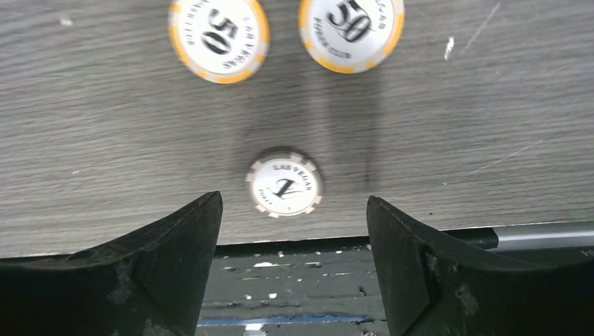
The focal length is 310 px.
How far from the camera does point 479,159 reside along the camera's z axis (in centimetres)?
14.4

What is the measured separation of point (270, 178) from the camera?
156 millimetres

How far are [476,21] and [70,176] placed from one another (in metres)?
0.210

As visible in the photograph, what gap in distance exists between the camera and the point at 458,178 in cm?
15.1

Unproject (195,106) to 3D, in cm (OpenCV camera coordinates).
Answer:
(-4.7, -2.8, 14.2)

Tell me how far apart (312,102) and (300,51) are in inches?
0.88

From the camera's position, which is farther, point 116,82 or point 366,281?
point 366,281

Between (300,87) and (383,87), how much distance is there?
0.036 meters

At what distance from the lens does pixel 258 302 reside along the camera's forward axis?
8.09 inches

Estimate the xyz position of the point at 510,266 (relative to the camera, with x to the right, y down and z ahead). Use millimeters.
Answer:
(45, 21, 64)

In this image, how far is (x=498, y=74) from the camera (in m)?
0.125

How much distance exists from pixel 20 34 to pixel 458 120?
19.6 centimetres

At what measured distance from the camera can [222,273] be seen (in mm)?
195

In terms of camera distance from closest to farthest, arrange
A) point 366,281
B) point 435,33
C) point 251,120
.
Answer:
point 435,33 < point 251,120 < point 366,281

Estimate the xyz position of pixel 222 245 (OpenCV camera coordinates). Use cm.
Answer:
(-4.6, 4.7, 18.6)

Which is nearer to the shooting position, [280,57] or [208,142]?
[280,57]

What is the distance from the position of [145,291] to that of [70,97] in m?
0.115

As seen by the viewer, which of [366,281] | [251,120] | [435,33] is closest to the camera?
[435,33]

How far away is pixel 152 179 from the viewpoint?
0.164m

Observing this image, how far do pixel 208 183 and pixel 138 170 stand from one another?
0.038 metres

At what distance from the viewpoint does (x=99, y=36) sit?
0.425ft

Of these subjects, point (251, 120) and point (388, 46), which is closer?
point (388, 46)

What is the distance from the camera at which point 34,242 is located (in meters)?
0.195
